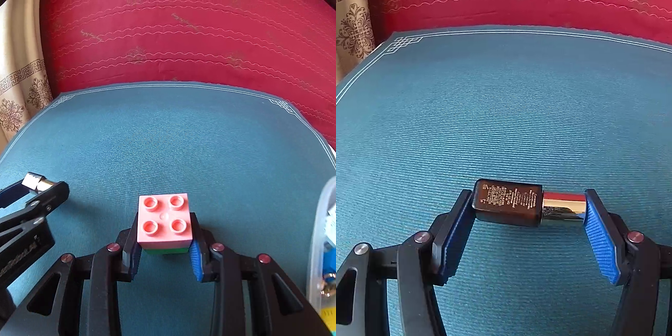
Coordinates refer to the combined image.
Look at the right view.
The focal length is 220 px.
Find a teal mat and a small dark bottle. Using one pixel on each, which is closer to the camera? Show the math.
Teal mat: at (495, 99), depth ≈ 22.9 cm
Small dark bottle: at (509, 202), depth ≈ 10.4 cm
Comparison: 10.4 < 22.9
Closer: small dark bottle
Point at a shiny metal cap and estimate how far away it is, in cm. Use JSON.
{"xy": [563, 208], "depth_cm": 10.4}
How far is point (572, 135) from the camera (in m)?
0.20
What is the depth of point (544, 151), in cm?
18.0
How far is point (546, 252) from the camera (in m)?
0.12
